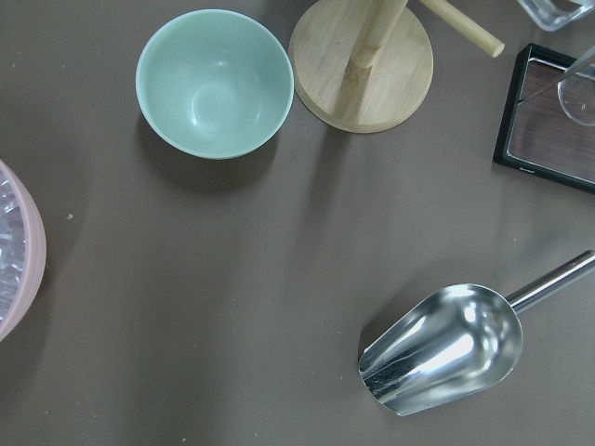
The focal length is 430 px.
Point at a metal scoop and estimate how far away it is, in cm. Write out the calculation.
Pixel: (456, 346)
Opposite edges: (466, 284), (501, 379)
Apparent span = √((501 - 466)² + (379 - 284)²) = 101 px
Real span ≈ 9.3 cm
Distance from the camera = focal length · real span / apparent span = 430 · 9.3 / 101 = 39.6 cm
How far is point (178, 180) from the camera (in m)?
0.41
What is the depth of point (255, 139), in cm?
38.9
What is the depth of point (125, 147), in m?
0.41
